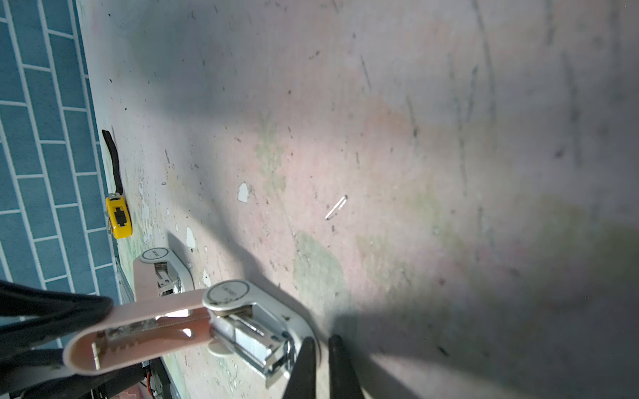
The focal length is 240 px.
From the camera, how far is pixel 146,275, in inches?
It's roughly 7.9 in from the lens.
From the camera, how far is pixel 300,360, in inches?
It's roughly 3.1 in from the lens.
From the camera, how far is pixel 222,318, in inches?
It's roughly 4.4 in from the lens.
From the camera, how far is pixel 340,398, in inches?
It's roughly 2.5 in from the lens.
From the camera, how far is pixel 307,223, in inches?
It's roughly 3.8 in from the lens.
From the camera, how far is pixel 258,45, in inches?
It's roughly 4.1 in from the lens.
